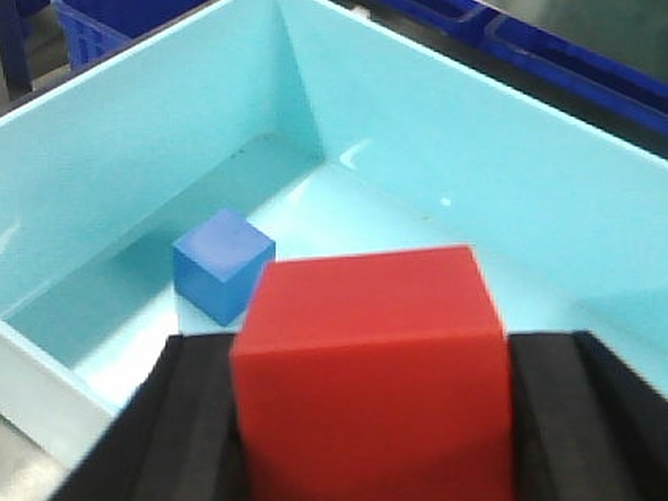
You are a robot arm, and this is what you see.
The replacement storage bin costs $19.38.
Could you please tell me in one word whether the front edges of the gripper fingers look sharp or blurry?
Blurry

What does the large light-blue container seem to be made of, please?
Smooth, rigid plastic

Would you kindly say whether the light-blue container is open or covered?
Open at the top

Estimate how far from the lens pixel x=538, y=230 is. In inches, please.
15.6 inches

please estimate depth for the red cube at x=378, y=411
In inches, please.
3.9 inches

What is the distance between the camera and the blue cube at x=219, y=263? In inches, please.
14.4 inches

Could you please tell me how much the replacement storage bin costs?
The replacement storage bin costs $19.38.

